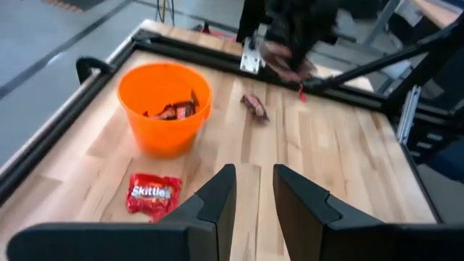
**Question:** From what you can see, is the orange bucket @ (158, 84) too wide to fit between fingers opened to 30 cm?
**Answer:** No.

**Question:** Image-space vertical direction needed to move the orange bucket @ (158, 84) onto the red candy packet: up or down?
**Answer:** down

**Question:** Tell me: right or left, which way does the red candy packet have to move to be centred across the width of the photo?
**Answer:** right

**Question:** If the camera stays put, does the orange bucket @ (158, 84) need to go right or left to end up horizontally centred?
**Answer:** right

